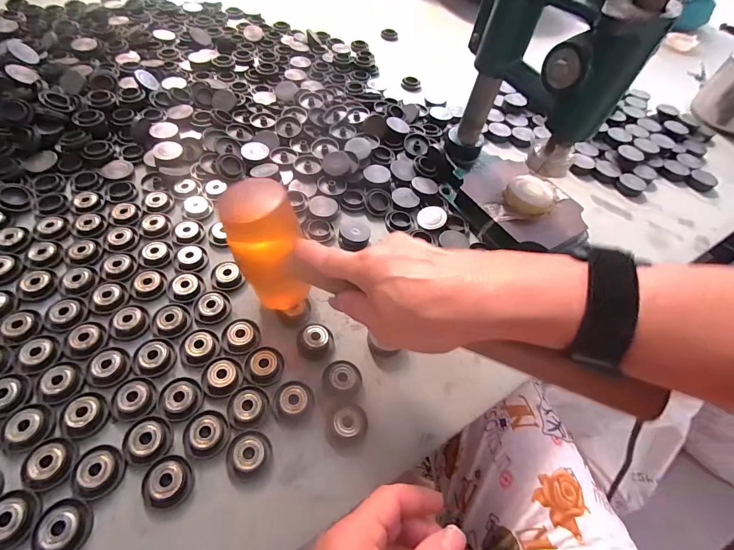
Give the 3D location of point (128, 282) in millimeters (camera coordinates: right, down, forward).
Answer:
(-220, 7, 324)

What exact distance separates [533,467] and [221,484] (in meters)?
0.283

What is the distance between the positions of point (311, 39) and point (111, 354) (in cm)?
60.4

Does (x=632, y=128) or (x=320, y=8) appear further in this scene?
(x=320, y=8)

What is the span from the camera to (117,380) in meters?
0.276

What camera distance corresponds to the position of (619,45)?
282 mm

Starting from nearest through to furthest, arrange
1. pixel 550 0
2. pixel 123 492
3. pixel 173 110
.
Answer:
1. pixel 123 492
2. pixel 550 0
3. pixel 173 110

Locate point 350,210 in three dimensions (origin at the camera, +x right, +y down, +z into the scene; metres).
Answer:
(-0.021, -0.075, 0.422)

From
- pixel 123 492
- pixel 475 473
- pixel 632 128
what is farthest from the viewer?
pixel 632 128

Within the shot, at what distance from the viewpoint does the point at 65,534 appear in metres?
0.217

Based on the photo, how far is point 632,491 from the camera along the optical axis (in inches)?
31.56

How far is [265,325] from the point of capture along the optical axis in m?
0.325

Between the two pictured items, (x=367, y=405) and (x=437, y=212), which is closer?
(x=367, y=405)

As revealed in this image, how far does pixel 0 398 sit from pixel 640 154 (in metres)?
0.747

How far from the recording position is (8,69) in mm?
419

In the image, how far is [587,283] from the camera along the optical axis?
0.591 feet

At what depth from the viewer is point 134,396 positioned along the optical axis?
0.270 metres

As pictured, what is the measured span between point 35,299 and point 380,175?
0.367 m

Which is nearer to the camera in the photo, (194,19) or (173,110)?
(173,110)

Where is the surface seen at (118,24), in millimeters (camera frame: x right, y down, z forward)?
(-415, -417, 583)

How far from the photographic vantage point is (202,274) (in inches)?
13.50

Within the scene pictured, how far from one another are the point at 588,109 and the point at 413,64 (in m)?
0.419

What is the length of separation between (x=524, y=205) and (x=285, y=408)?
1.058 ft
